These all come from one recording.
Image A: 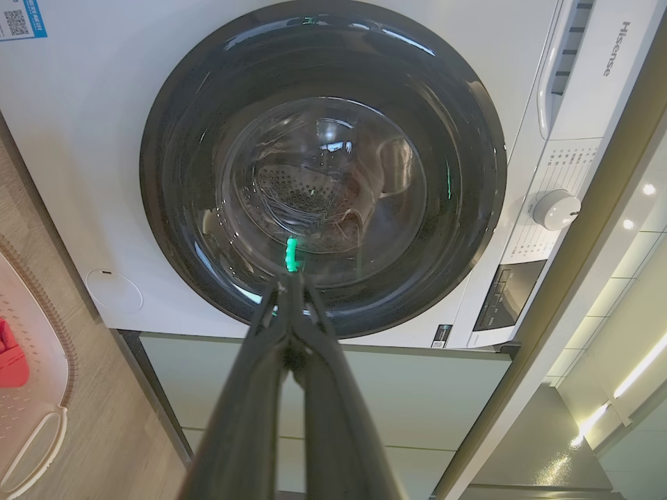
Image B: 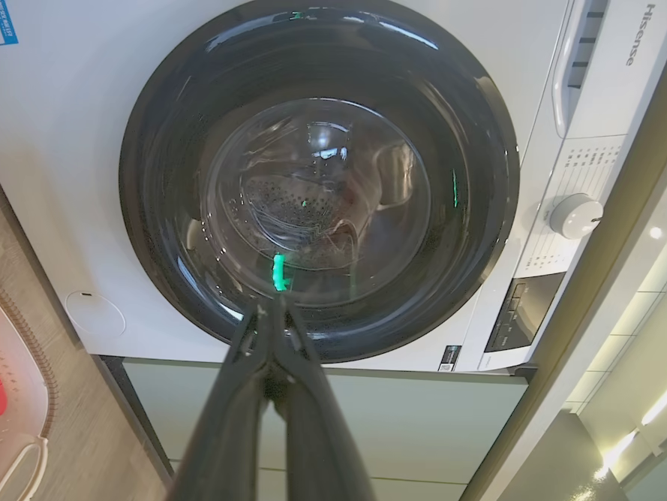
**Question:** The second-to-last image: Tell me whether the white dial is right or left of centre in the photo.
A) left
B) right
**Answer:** B)

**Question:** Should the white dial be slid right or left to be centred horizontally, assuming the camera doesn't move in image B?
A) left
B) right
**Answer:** A)

